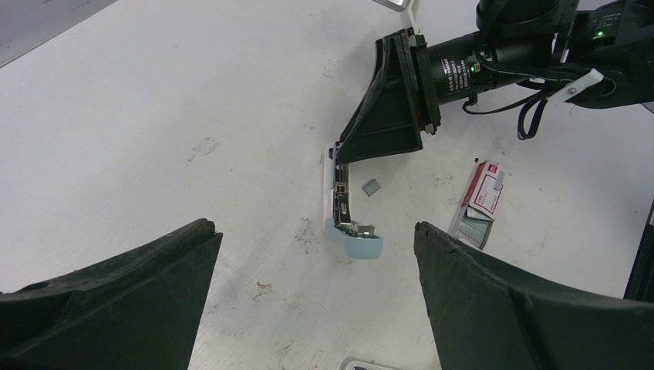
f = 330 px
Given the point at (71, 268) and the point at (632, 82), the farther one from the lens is the point at (71, 268).
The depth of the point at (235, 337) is 0.305 m.
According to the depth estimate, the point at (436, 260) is 0.119 m from the camera.
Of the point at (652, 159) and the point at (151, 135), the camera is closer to the point at (151, 135).
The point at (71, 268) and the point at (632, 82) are 0.483 m apart.
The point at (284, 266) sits 0.335 m from the camera.
